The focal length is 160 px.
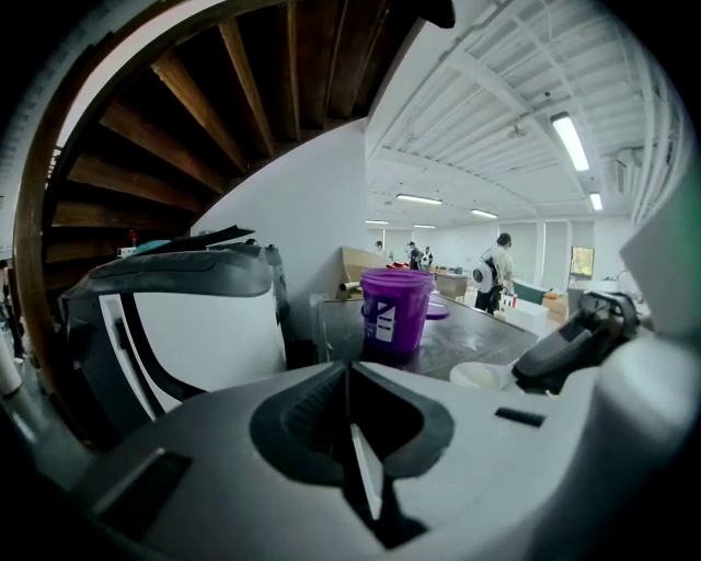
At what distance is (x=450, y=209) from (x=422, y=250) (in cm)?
160.8

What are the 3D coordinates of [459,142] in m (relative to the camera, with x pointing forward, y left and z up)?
(1.590, -1.509, 1.866)

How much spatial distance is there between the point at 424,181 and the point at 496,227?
355.3cm

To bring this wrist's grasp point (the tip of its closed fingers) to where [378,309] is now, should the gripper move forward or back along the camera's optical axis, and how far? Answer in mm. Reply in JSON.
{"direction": "forward", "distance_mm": 208}

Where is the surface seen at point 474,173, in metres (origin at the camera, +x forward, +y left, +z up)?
(2.289, -2.344, 1.980)

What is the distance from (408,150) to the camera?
1.999 metres

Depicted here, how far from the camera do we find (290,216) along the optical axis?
1385 mm

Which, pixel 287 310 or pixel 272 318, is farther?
pixel 287 310

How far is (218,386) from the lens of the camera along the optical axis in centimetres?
26.5

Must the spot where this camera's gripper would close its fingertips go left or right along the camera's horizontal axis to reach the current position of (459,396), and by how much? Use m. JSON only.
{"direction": "right", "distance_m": 0.042}

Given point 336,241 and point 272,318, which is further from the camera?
point 336,241

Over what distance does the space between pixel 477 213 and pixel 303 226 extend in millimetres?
5134

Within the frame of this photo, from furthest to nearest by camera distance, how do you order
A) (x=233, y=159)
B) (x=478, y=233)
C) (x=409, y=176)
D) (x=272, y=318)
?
(x=478, y=233) > (x=409, y=176) > (x=233, y=159) > (x=272, y=318)

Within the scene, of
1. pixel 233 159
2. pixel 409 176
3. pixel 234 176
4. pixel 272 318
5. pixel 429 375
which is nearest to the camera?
pixel 429 375

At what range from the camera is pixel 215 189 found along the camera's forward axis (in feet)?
3.350

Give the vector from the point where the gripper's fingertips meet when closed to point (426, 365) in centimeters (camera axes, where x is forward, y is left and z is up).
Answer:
(16.6, -14.1, -10.8)

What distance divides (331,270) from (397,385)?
1.532 metres

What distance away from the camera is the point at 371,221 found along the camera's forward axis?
191.91 inches

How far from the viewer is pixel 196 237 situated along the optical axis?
334 mm

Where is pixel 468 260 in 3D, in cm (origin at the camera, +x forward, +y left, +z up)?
(478.2, -401.2, 68.0)

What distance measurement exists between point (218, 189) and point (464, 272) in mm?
6275

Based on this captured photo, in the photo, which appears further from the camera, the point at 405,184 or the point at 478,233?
the point at 478,233

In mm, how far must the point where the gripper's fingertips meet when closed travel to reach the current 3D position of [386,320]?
217

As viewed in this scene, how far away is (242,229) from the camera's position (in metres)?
0.397

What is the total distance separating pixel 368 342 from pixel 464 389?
0.314 metres

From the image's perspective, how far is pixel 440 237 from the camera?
5.151 metres

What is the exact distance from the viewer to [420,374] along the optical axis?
254 millimetres
